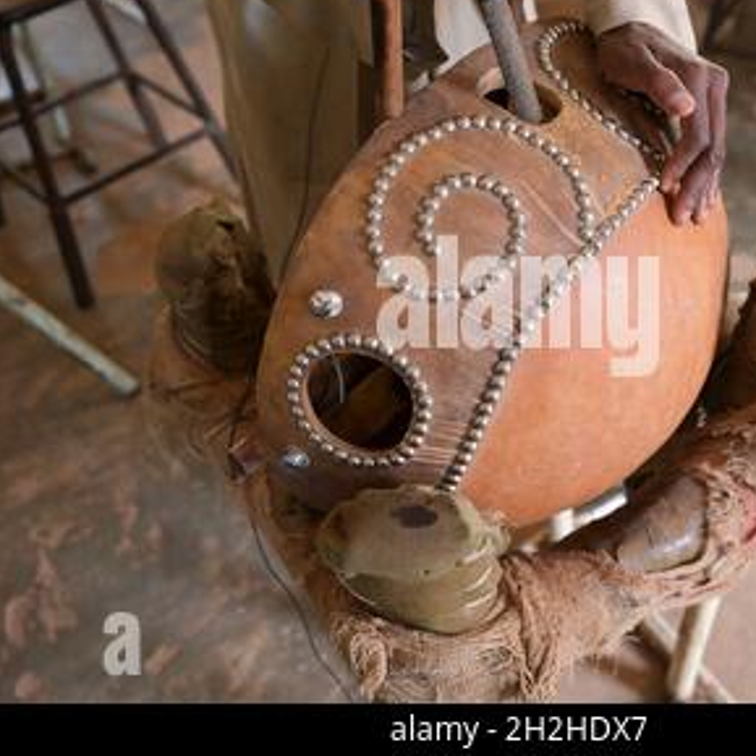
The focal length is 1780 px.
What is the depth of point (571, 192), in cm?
142.5
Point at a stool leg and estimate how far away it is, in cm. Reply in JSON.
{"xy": [45, 173], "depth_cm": 259.8}
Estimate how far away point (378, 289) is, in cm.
137.8
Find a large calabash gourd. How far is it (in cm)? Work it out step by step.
Position in the image: (524, 330)
Edges: (309, 503), (660, 121)
Size in the image = √((660 − 309)² + (503 − 121)²) = 519 px
True size ≈ 41.5 cm
Depth = focal length × true size ÷ size in the image = 1780 × 41.5 ÷ 519 = 142.3 cm
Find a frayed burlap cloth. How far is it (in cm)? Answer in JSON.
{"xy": [542, 582], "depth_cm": 150.5}
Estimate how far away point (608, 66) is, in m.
1.50
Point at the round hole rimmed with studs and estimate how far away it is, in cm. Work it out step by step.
Position in the image: (359, 401)
Edges: (296, 359), (422, 443)
Size in the image = √((422 − 296)² + (443 − 359)²) = 151 px
True size ≈ 12.7 cm
Depth = focal length × true size ÷ size in the image = 1780 × 12.7 ÷ 151 = 149.7 cm
